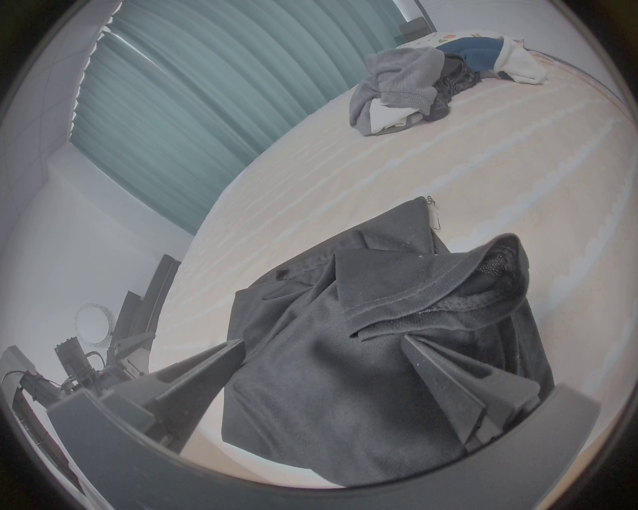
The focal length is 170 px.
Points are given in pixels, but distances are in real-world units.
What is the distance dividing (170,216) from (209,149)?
48.71 inches

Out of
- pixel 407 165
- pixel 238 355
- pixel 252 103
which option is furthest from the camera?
pixel 252 103

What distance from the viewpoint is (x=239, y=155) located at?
55.46 inches

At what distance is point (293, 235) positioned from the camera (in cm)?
27.0

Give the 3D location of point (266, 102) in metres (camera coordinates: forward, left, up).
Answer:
(1.064, 0.418, 1.226)

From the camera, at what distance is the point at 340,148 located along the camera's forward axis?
343mm

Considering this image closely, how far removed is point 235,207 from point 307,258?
594 mm

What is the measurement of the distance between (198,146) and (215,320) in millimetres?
1792

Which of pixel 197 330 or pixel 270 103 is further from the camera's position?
pixel 270 103

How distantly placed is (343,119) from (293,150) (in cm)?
21.6

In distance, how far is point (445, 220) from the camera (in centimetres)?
13.7

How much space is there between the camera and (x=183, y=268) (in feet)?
2.608

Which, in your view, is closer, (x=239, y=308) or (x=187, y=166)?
(x=239, y=308)

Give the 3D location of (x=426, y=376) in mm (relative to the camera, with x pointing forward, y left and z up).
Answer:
(64, -52, -58)

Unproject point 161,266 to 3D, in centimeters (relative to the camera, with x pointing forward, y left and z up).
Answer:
(174.3, 202.4, -13.7)

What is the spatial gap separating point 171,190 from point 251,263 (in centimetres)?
220.7

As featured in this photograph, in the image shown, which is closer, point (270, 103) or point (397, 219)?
point (397, 219)

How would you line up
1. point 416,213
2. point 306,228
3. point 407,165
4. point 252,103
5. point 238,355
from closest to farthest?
point 238,355 → point 416,213 → point 407,165 → point 306,228 → point 252,103

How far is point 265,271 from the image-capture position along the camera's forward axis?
10.57 inches

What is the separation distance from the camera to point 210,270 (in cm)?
45.4

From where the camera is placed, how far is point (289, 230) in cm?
28.6

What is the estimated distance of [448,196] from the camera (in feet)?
0.469

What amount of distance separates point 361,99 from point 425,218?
350mm
